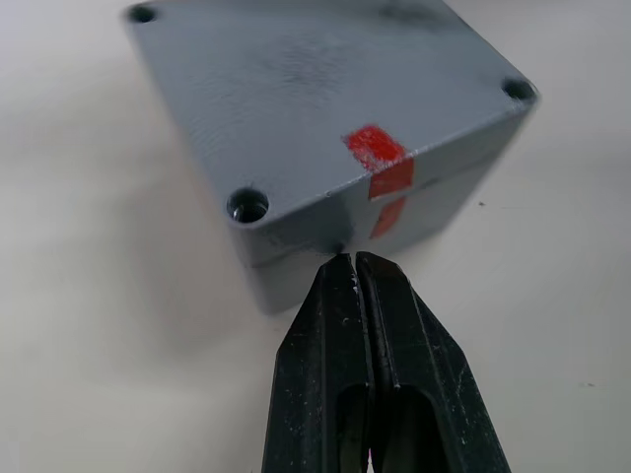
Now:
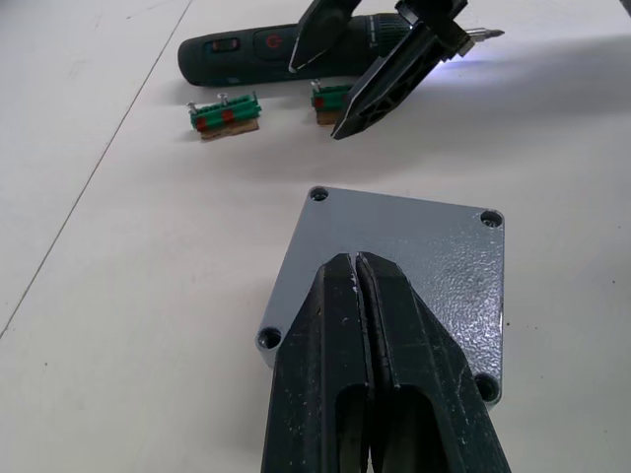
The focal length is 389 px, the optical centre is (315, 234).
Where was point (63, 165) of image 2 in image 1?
out of view
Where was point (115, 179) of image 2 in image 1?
out of view
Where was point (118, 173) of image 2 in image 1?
out of view
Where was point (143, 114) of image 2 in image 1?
out of view
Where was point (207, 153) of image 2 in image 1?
out of view
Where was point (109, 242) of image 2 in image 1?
out of view
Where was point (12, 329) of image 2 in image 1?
out of view
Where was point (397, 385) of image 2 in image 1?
on the gripper
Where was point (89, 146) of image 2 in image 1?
out of view
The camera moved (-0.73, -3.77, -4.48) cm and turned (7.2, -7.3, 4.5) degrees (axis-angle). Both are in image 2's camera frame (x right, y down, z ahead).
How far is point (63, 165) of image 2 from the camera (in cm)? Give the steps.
Match in image 1: out of view, so can't triangulate
Depth ≈ 28.0 cm
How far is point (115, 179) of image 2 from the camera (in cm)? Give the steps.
Match in image 1: out of view, so can't triangulate
Depth ≈ 26.2 cm
